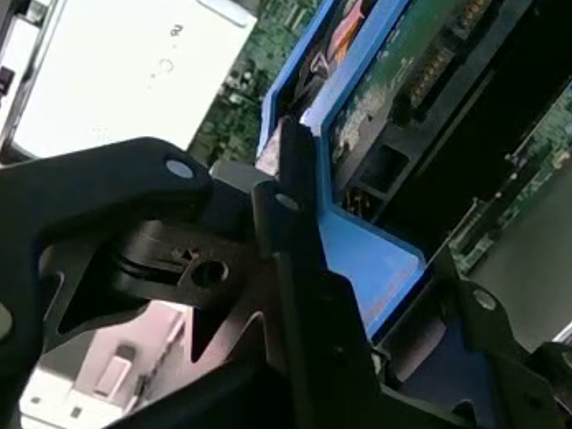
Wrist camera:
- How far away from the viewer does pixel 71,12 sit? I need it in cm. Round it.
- Pixel 71,12 is at a depth of 29 cm.
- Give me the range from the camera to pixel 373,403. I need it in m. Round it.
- In this image, the depth of pixel 373,403 is roughly 0.08 m.
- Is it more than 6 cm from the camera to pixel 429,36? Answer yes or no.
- yes
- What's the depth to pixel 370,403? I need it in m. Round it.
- Pixel 370,403 appears at a camera distance of 0.08 m.
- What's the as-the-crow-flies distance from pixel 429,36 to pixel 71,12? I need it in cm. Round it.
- The segment joining pixel 429,36 and pixel 71,12 has a length of 21 cm.
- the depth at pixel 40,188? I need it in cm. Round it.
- Seen from the camera, pixel 40,188 lies at a depth of 9 cm.
